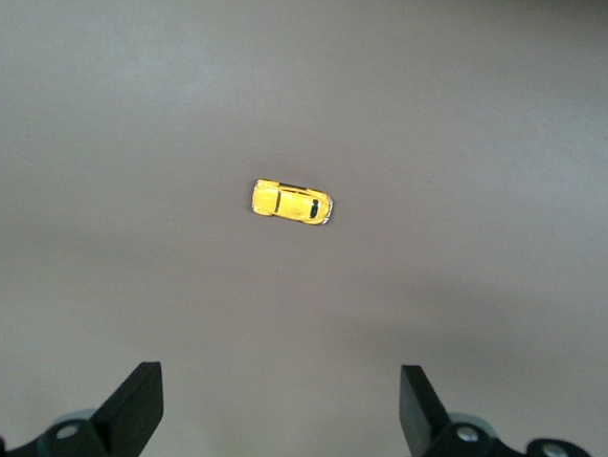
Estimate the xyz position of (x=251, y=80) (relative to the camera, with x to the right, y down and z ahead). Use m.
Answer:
(-0.071, -0.201, 0.549)

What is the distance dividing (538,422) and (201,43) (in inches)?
29.37

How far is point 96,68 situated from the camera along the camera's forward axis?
55.6cm

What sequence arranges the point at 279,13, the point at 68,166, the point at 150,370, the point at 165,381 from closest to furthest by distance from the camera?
the point at 150,370
the point at 279,13
the point at 68,166
the point at 165,381

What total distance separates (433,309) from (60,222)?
56.3cm

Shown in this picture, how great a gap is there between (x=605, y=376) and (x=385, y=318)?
345 mm

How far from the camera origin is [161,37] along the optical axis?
54.5cm

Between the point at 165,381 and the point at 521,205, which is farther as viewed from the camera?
the point at 165,381

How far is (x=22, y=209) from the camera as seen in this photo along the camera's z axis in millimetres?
594

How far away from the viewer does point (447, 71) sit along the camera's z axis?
53.5 centimetres

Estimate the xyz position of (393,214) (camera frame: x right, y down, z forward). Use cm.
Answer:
(12.8, -2.0, 57.2)

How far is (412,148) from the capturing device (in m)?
0.555

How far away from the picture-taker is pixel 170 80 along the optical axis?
554 mm

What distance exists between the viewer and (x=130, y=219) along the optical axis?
23.24 inches

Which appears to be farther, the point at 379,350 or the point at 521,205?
the point at 379,350

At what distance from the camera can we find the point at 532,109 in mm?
538

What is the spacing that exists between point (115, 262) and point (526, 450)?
604mm

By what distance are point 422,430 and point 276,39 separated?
527mm

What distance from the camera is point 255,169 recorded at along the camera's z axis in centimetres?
57.1

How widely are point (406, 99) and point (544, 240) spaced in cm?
28.2

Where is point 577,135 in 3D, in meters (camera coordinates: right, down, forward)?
(0.374, -0.127, 0.541)

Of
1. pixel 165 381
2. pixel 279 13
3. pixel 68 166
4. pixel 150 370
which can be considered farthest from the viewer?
pixel 165 381

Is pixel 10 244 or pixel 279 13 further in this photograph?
pixel 10 244
